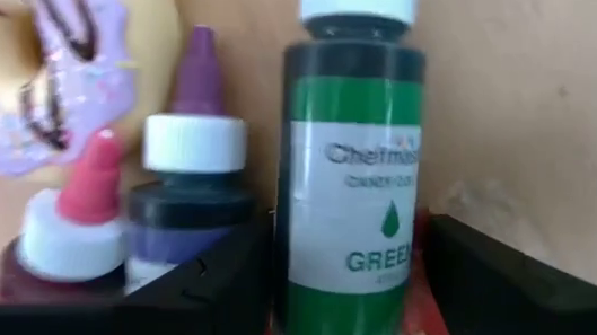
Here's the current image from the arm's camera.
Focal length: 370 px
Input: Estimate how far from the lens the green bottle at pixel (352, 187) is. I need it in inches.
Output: That's 3.0 in.
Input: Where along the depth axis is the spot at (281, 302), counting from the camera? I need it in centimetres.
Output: I'd say 8.8 cm.
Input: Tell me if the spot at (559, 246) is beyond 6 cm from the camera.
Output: Yes.
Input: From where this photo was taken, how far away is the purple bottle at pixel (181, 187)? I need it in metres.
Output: I'd estimate 0.093 m.
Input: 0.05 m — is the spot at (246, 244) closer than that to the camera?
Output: No.
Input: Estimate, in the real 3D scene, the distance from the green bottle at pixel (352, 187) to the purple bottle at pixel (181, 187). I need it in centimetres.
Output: About 4.4 cm apart.
